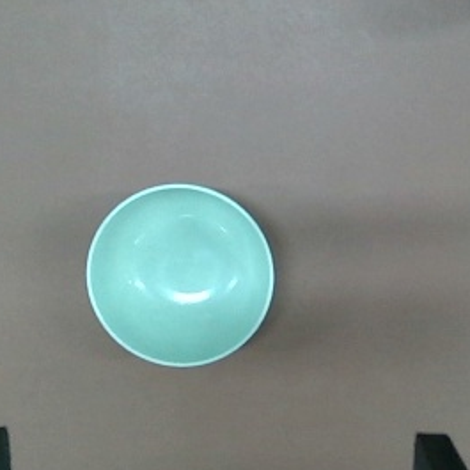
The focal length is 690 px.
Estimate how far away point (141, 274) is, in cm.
53.5
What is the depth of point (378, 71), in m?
0.52
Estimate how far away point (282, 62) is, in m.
0.53
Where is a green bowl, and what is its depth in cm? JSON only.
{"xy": [178, 265], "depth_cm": 54.0}
